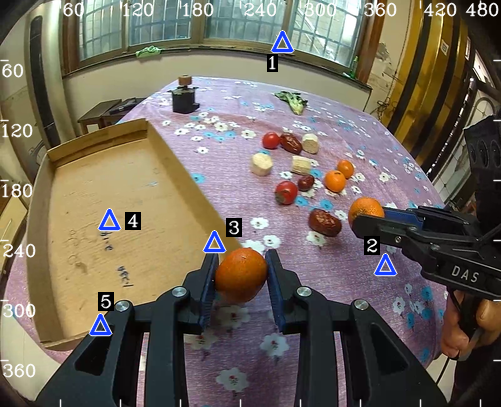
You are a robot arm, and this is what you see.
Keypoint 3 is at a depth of 7.5 inches.
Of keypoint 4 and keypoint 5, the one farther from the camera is keypoint 4.
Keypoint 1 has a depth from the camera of 40.1 inches.
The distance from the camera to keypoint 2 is 7.9 inches.
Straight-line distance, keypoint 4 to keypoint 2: 13.9 inches.
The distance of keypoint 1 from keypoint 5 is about 64.2 inches.
